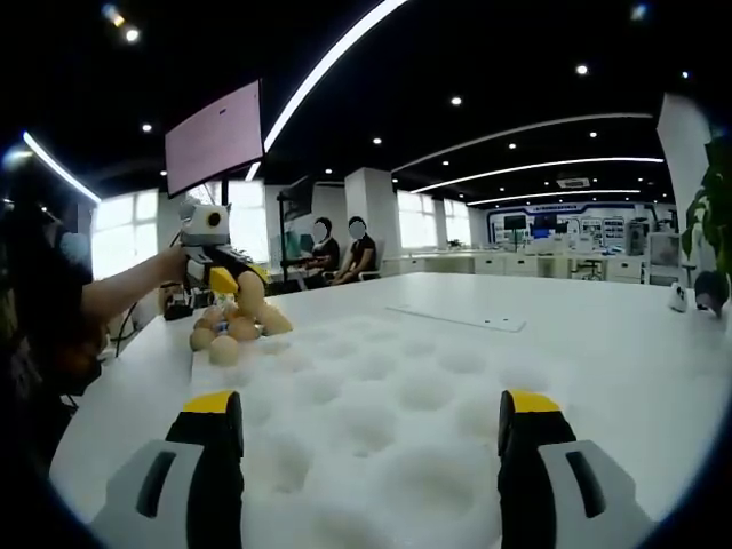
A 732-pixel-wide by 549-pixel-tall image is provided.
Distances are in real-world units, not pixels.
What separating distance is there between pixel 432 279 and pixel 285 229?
166.7cm

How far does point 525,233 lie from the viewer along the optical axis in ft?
16.016

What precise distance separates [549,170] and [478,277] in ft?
18.396

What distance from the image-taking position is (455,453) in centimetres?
8.6

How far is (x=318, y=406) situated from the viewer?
0.139 metres

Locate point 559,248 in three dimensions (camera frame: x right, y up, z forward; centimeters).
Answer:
(209.9, 38.1, 204.5)

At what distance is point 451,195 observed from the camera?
606.3 centimetres

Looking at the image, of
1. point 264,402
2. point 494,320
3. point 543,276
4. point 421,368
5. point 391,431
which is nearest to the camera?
point 391,431

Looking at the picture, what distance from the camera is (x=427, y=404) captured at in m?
0.133

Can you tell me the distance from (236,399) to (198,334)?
0.712ft

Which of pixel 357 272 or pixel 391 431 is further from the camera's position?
pixel 357 272

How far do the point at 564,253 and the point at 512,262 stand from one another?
0.679m

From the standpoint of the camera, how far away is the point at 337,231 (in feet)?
17.339

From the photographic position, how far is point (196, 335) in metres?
0.234

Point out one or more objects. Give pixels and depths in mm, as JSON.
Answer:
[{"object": "egg tray", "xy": [389, 394], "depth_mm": 150}, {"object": "flat strip", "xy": [455, 319], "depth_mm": 396}, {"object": "pillar", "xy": [368, 192], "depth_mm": 4428}]

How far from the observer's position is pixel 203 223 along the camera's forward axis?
0.291m

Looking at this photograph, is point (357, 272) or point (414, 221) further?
point (414, 221)

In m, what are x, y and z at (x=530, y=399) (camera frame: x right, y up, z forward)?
(0.068, -0.050, 0.078)
